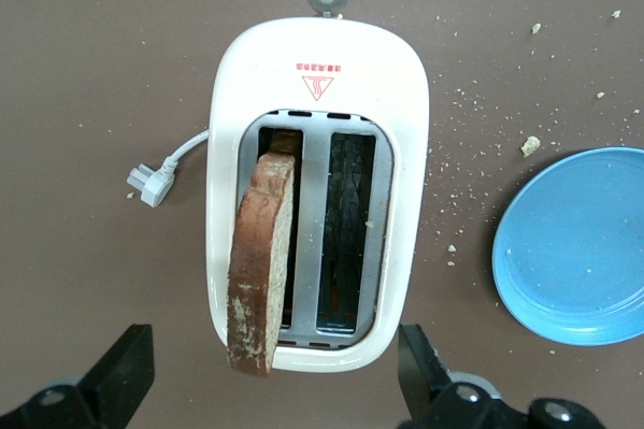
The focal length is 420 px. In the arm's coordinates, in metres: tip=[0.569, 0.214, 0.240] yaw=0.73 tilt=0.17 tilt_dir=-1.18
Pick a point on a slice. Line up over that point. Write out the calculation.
Slice: pixel (260, 269)
Spot straight below the gripper: (295, 240)
Error right in the picture ≈ -0.009 m
Error up in the picture ≈ 0.016 m, after correcting for the viewing angle (in raw pixels, the point is below the landing spot)
Picture right, in the arm's axes = (cos(yaw), sin(yaw)) = (cos(0.73), sin(0.73)) = (0.745, 0.667)
Picture up, in the arm's axes = (-sin(yaw), cos(yaw)) = (-0.667, 0.745)
Move = error right · picture right + error up · picture up = -0.009 · (0.745, 0.667) + 0.016 · (-0.667, 0.745) = (-0.017, 0.006) m
New position = tip + move = (0.569, 0.214) + (-0.017, 0.006) = (0.552, 0.220) m
Distance to move = √((-0.017)² + 0.006²) = 0.018 m
Lined up already (within 0.02 m)? 0.018 < 0.02, so yes
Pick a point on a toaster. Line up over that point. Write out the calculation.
Toaster: pixel (403, 127)
Spot straight below the gripper: (295, 240)
Error right in the picture ≈ 0.063 m
Error up in the picture ≈ 0.069 m
Picture right, in the arm's axes = (cos(yaw), sin(yaw)) = (cos(0.73), sin(0.73)) = (0.745, 0.667)
Picture up, in the arm's axes = (-sin(yaw), cos(yaw)) = (-0.667, 0.745)
Move = error right · picture right + error up · picture up = 0.063 · (0.745, 0.667) + 0.069 · (-0.667, 0.745) = (0.001, 0.093) m
New position = tip + move = (0.569, 0.214) + (0.001, 0.093) = (0.570, 0.307) m
Distance to move = √(0.001² + 0.093²) = 0.093 m
Lined up already (within 0.02 m)? 0.093 ≥ 0.02, so no
